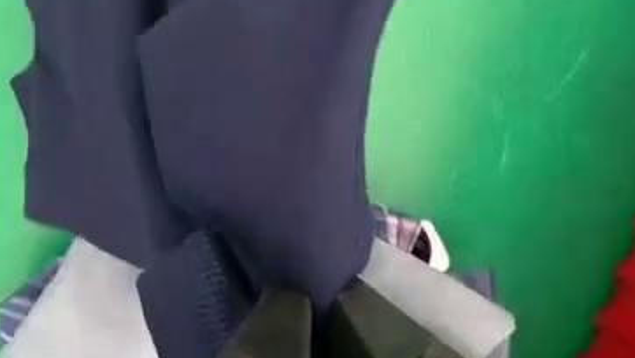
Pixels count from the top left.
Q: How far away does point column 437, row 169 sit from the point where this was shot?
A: 32.9 centimeters
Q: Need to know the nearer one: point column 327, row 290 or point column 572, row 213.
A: point column 327, row 290
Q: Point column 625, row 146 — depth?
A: 36.3 centimeters
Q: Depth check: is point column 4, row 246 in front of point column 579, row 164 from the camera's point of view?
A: yes
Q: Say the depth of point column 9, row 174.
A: 26.3 centimeters
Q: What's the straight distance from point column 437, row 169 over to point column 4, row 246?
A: 23.5 centimeters
